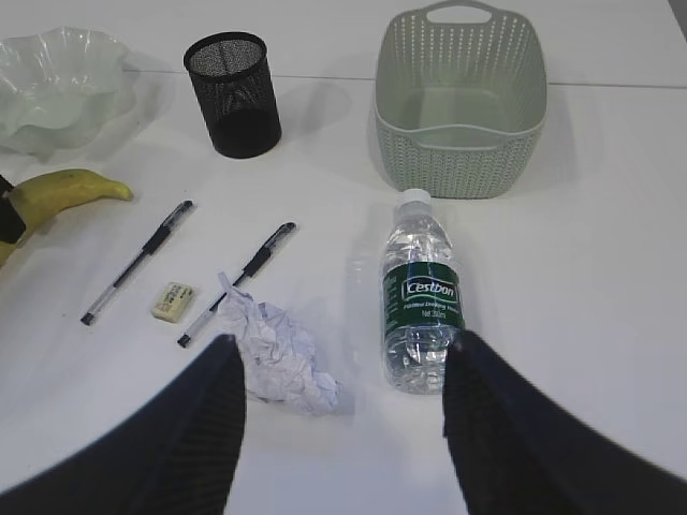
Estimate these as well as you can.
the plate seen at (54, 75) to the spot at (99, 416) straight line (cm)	49
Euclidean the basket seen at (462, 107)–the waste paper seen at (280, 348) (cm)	38
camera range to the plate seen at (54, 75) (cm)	69
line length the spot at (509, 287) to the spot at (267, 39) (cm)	50
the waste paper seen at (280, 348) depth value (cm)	37
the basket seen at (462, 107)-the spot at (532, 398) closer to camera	spot at (532, 398)
